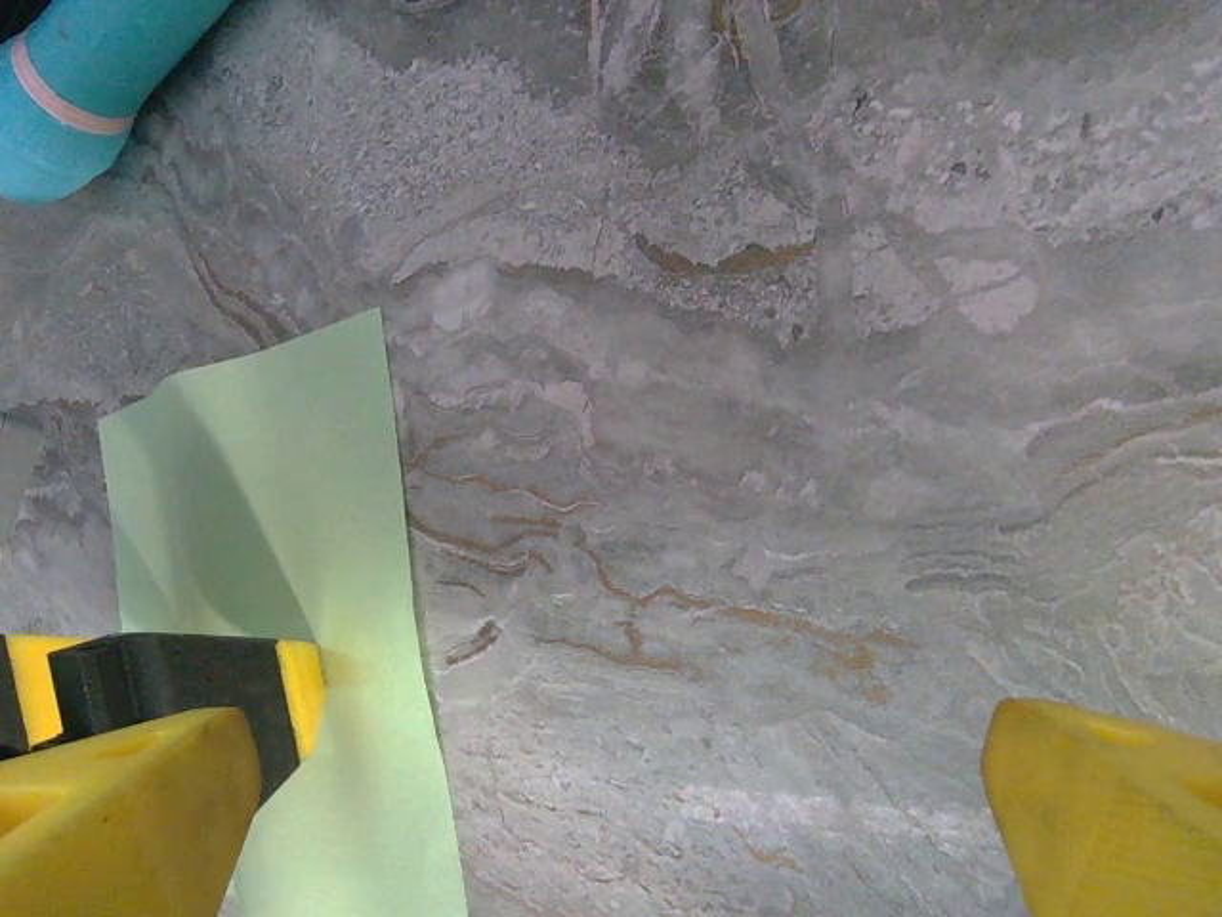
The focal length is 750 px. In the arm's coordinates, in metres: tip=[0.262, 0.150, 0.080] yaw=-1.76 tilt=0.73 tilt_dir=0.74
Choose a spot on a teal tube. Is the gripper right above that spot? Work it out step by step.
Teal tube: at (96, 56)
Going straight down, the gripper lands at: (816, 627)
Error right in the image ≈ -0.221 m
Error up in the image ≈ 0.163 m
Image right, in the arm's axes = (cos(yaw), sin(yaw)) = (cos(-1.76), sin(-1.76)) = (-0.188, -0.982)
Image up, in the arm's axes = (-sin(yaw), cos(yaw)) = (0.982, -0.188)
Move = error right * image right + error up * image up = -0.221 * (-0.188, -0.982) + 0.163 * (0.982, -0.188) = (0.202, 0.186) m
New position = tip + move = (0.262, 0.150) + (0.202, 0.186) = (0.464, 0.336) m
Length of the move = sqrt(0.202^2 + 0.186^2) = 0.275 m
Lined up (within 0.02 m)? 0.275 >= 0.02, so no
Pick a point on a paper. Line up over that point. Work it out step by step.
Paper: at (252, 472)
Going straight down, the gripper lands at: (816, 627)
Error right in the image ≈ -0.197 m
Error up in the image ≈ 0.027 m
Image right, in the arm's axes = (cos(yaw), sin(yaw)) = (cos(-1.76), sin(-1.76)) = (-0.188, -0.982)
Image up, in the arm's axes = (-sin(yaw), cos(yaw)) = (0.982, -0.188)
Move = error right * image right + error up * image up = -0.197 * (-0.188, -0.982) + 0.027 * (0.982, -0.188) = (0.064, 0.188) m
New position = tip + move = (0.262, 0.150) + (0.064, 0.188) = (0.326, 0.338) m
Length of the move = sqrt(0.064^2 + 0.188^2) = 0.199 m
Lined up before the move (within 0.02 m)? 0.199 >= 0.02, so no
